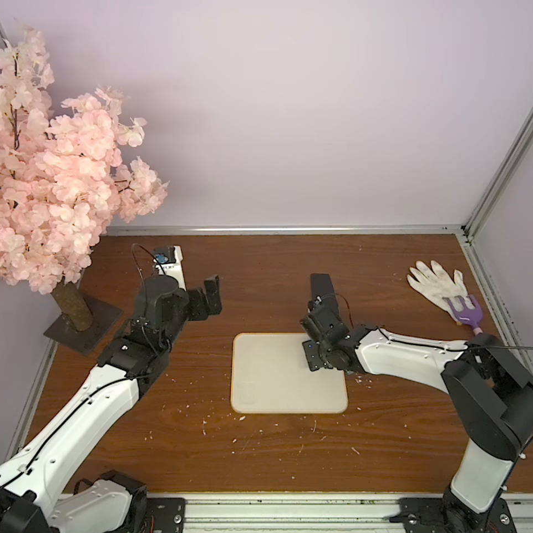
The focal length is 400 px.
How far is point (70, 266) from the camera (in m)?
0.74
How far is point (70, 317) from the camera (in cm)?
97.0
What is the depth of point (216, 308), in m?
0.73
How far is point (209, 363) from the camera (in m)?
0.96
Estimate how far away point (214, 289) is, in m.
0.72
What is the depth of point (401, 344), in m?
0.60
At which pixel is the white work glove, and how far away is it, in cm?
(430, 283), 110.3 cm
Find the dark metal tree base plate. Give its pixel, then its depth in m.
(61, 331), 1.024 m
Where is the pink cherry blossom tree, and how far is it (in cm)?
(54, 174), 65.2 cm
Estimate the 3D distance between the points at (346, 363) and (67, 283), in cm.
58.0
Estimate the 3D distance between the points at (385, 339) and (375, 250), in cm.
59.2
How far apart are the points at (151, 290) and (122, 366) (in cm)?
11.2
